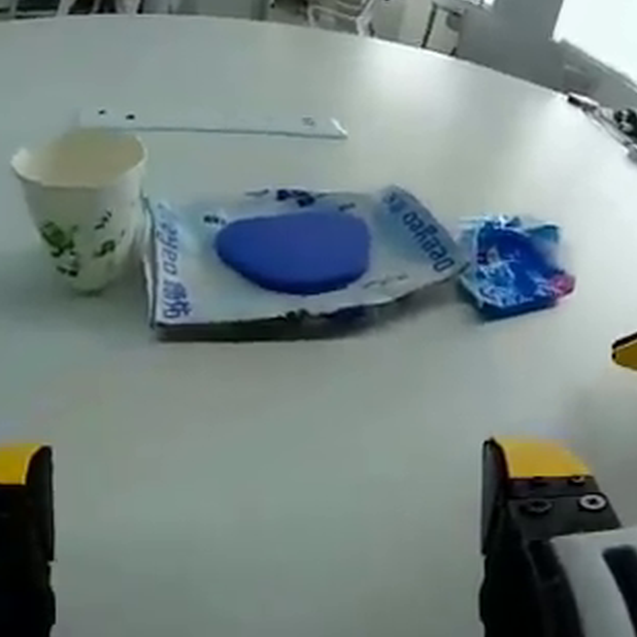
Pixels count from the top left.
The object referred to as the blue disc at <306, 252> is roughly 10.1 cm long.
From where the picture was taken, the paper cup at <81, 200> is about 19.8 cm away.
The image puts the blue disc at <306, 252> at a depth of 28.5 cm.
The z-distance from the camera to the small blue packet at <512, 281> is 30.8 cm.
